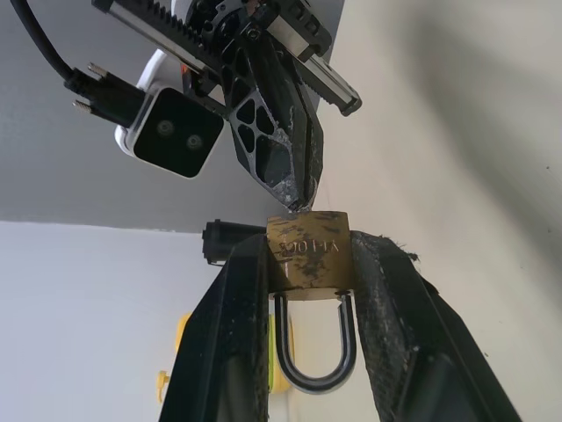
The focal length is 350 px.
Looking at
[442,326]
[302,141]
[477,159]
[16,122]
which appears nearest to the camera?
[442,326]

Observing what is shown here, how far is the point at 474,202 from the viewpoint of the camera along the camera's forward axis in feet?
0.650

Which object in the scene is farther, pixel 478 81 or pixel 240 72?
pixel 478 81

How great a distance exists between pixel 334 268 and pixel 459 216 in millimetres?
152

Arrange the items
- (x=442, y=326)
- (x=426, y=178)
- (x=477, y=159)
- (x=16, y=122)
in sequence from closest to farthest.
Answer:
(x=442, y=326) → (x=477, y=159) → (x=426, y=178) → (x=16, y=122)

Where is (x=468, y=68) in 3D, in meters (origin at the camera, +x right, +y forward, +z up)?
(0.117, 0.214, 0.090)

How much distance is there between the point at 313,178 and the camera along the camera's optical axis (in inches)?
4.36

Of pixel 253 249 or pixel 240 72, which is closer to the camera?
pixel 253 249

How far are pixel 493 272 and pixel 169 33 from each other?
19.1 centimetres

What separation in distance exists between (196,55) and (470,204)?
169 mm

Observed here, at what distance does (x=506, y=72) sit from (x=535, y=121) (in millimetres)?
38

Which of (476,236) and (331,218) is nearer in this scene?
(331,218)

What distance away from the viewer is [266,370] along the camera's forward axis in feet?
0.218

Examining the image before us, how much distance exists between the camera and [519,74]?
17.6 centimetres

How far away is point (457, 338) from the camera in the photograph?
6.1cm

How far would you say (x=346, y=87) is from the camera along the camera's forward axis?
0.165 metres

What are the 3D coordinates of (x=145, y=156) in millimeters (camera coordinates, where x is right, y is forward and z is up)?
(-70, 177, 29)

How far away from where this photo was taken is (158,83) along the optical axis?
165 millimetres

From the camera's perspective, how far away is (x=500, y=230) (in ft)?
0.585

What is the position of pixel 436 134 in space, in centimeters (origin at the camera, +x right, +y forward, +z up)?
(10.8, 23.9, 5.4)

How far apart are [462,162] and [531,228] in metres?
0.065

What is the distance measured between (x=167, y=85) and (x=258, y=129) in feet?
0.257

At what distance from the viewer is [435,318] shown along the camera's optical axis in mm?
62
